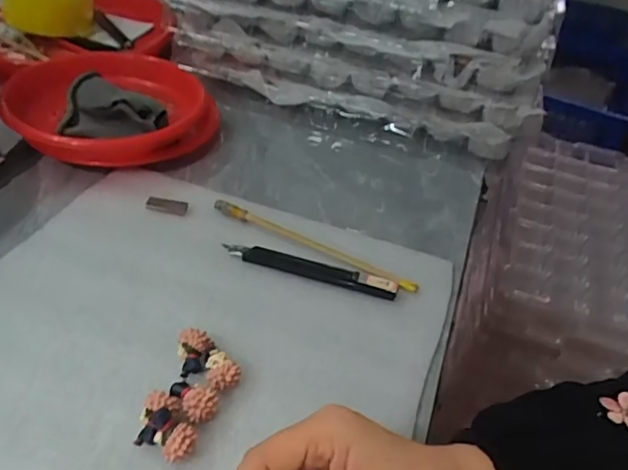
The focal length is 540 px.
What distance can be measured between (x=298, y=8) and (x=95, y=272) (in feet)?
1.135

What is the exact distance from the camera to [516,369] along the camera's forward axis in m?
0.704

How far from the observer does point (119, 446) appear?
0.999ft

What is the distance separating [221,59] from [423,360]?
0.403 metres

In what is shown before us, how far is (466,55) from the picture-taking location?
1.725ft

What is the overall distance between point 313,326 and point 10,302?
20.8 centimetres

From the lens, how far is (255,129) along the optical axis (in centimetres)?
59.9

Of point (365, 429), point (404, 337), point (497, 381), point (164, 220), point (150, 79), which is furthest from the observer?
point (497, 381)

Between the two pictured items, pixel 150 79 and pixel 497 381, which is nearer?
pixel 150 79

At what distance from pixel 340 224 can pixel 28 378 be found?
26.4 cm

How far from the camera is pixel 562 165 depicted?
2.820 ft

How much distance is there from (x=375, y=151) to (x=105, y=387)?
0.365 meters

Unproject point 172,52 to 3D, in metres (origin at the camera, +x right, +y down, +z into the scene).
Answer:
(-0.160, -0.207, 0.620)

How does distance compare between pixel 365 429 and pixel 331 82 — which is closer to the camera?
pixel 365 429

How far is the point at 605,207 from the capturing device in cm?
79.6

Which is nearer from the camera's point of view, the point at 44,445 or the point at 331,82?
the point at 44,445

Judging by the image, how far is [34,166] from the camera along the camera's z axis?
0.492m

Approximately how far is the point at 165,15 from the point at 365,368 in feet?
1.571

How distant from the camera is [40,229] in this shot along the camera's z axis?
432 millimetres

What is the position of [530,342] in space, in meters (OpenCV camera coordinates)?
(0.271, 0.134, 0.674)

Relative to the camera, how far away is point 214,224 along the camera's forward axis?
45.2cm

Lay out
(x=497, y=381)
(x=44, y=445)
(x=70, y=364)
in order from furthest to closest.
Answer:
(x=497, y=381) > (x=70, y=364) > (x=44, y=445)

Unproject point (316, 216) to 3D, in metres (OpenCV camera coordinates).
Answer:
(0.002, -0.016, 0.479)
